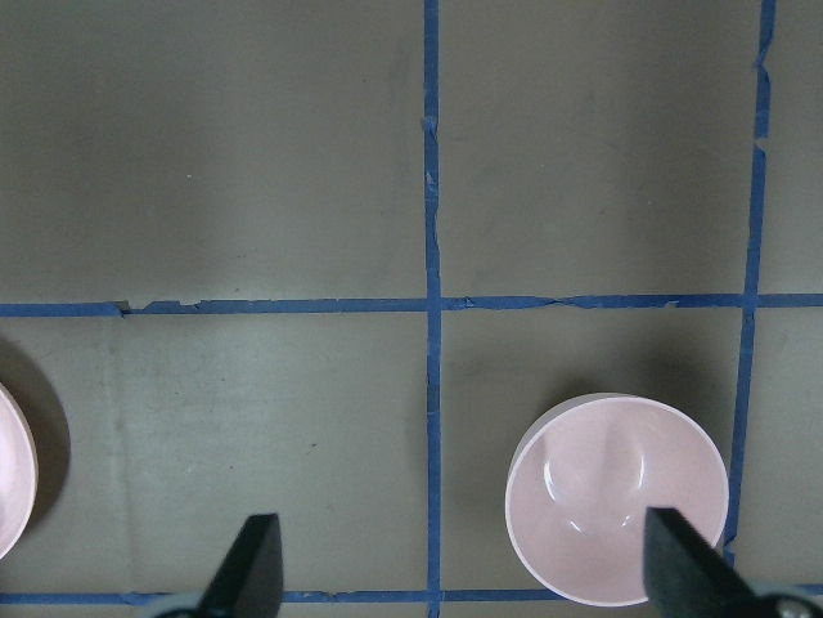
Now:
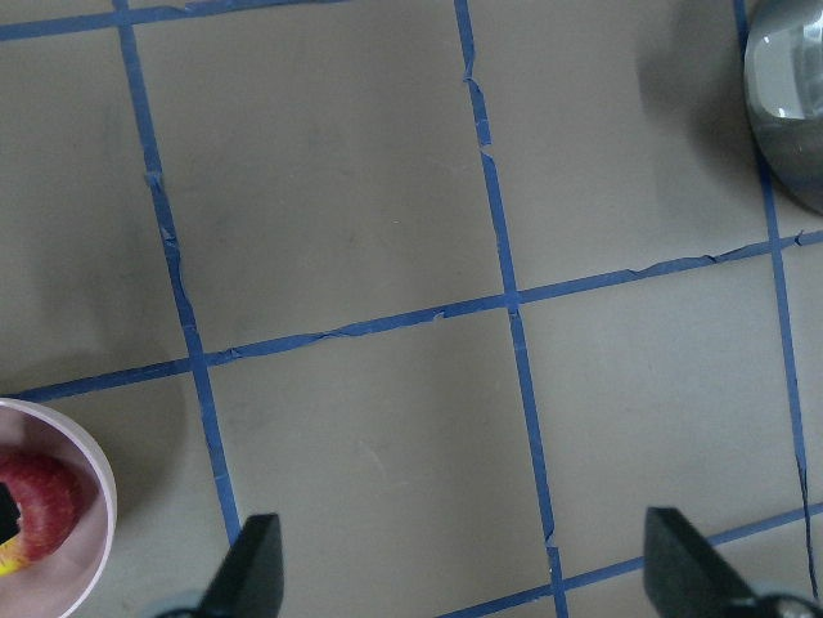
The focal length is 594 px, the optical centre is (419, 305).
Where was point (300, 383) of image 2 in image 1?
[522, 342]
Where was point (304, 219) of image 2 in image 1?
[560, 185]
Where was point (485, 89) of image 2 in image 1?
[774, 79]
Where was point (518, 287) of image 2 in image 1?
[760, 290]
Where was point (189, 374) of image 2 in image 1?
[424, 313]
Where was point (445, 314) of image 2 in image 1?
[678, 304]
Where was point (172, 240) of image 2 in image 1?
[434, 185]
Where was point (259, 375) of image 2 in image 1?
[486, 327]
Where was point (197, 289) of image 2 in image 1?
[447, 235]
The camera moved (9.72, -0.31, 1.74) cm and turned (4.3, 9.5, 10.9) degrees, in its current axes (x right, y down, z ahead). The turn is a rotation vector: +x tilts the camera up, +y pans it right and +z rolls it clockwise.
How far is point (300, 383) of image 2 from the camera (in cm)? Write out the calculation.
In image 1: (522, 342)
Lens distortion: small
Without the rotation = (522, 342) rotated by (-4.3, -9.5, -10.9) degrees = (433, 375)
Shift in x = 433 - 300 = 133 px
Pixels from centre = 433 - 419 = 14 px
Depth = (focal length × move right - pixels from centre × move ahead) / shift = (594 × 9.72 - 14 × 1.74) / 133 = (5773.68 - 24.36) / 133 = 5749.32 / 133 = 43.2 cm
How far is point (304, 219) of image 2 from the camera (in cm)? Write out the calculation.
In image 1: (560, 185)
Lens distortion: small
Without the rotation = (560, 185) rotated by (-4.3, -9.5, -10.9) degrees = (438, 218)
Shift in x = 438 - 304 = 134 px
Pixels from centre = 438 - 419 = 19 px
Depth = (focal length × move right - pixels from centre × move ahead) / shift = (594 × 9.72 - 19 × 1.74) / 134 = (5773.68 - 33.06) / 134 = 5740.62 / 134 = 42.8 cm
